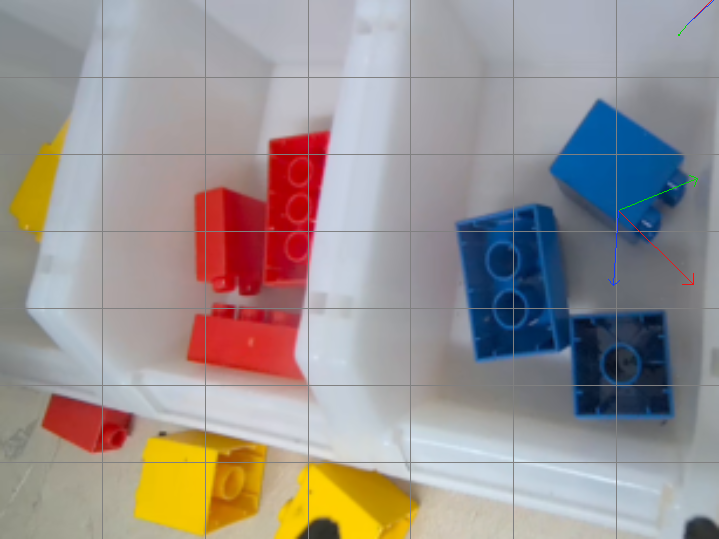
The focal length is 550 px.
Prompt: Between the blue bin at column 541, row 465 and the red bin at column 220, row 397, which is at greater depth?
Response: the red bin

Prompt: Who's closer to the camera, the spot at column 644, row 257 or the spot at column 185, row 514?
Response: the spot at column 644, row 257

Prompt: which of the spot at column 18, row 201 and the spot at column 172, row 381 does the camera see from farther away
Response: the spot at column 18, row 201

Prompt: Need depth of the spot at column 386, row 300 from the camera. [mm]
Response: about 192 mm

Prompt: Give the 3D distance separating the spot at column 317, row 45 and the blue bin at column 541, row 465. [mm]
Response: about 204 mm

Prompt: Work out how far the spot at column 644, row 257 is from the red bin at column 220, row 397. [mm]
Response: about 181 mm

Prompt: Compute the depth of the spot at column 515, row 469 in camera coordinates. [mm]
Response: about 181 mm

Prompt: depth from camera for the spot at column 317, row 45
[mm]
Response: about 274 mm

